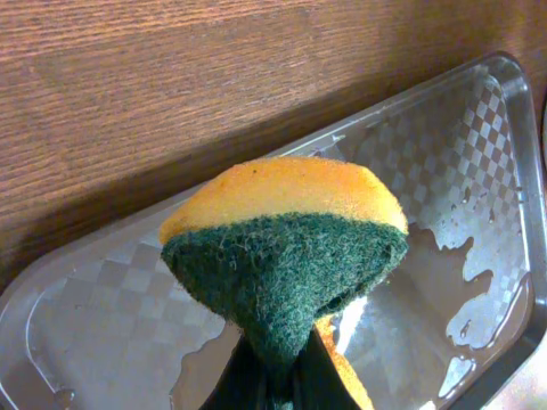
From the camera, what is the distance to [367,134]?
25.8 centimetres

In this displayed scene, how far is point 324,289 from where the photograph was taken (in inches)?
2.91

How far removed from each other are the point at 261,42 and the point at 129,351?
190mm

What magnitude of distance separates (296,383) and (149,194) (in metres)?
0.149

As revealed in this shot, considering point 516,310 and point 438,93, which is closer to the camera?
point 438,93

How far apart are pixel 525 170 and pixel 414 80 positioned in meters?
0.165

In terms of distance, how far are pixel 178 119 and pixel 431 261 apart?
0.230 metres

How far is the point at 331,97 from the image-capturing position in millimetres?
242

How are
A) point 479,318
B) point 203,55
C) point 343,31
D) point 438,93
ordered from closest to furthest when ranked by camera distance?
point 203,55 < point 343,31 < point 438,93 < point 479,318

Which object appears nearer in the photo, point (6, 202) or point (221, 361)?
point (6, 202)

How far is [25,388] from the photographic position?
0.181m

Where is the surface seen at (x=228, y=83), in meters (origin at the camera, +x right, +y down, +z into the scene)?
(-0.025, -0.069, 0.211)

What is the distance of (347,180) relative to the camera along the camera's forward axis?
8.0 centimetres

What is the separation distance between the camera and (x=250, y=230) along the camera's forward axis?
0.071 meters

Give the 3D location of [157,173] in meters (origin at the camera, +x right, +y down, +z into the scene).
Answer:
(-0.062, -0.017, 0.199)

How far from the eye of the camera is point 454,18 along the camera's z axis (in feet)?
0.934

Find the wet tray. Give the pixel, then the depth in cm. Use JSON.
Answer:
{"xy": [112, 308], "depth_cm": 19.5}

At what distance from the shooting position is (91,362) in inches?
7.64

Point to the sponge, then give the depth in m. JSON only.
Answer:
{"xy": [284, 238], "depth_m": 0.070}
